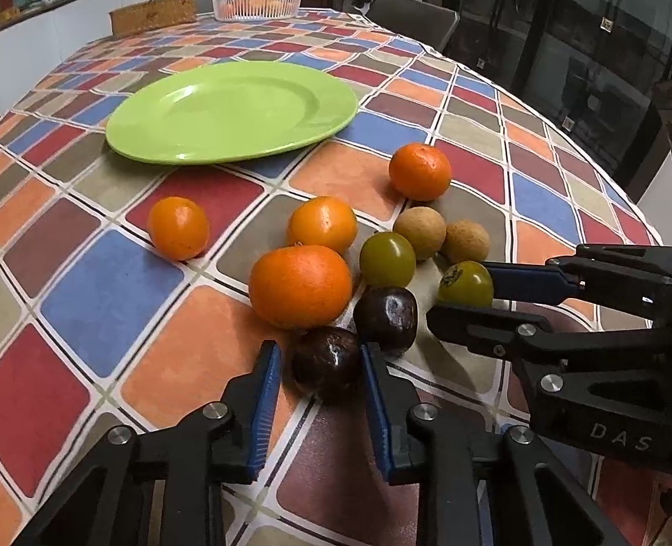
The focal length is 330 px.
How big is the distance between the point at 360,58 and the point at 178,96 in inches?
11.53

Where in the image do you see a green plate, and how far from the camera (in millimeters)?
[227,112], 247 millimeters

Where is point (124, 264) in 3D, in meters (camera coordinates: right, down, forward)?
(-0.112, -0.004, 0.146)

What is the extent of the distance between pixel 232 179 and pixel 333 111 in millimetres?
107

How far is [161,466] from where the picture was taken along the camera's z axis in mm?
62

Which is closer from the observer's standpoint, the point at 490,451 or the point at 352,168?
the point at 490,451

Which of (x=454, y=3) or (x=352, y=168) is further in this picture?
(x=454, y=3)

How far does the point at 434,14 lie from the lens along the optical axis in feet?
1.850

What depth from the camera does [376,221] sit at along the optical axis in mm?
187

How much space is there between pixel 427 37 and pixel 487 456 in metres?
0.801

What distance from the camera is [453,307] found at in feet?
0.412

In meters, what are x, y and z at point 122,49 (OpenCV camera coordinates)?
(-0.462, -0.493, 0.470)

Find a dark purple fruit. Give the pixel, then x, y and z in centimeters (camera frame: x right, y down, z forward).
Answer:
[326,361], at (-0.3, 3.1, 11.0)

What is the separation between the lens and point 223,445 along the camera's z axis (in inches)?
2.75

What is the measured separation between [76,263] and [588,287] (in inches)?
10.60

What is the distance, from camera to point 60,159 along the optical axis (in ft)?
0.660

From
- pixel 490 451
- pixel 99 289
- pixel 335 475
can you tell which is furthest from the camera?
pixel 99 289

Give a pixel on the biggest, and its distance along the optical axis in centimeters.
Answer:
(299, 285), 11.2 centimeters

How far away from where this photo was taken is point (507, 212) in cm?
21.5

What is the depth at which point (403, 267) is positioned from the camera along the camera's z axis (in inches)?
5.59
